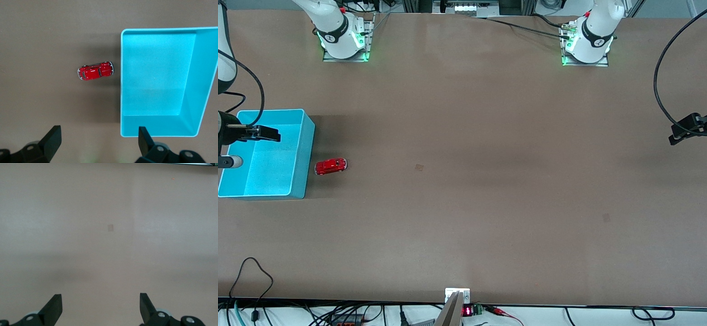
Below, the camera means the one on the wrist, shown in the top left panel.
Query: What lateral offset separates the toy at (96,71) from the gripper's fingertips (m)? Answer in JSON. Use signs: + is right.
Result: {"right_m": -0.027}
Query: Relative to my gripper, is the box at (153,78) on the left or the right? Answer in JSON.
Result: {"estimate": "right"}
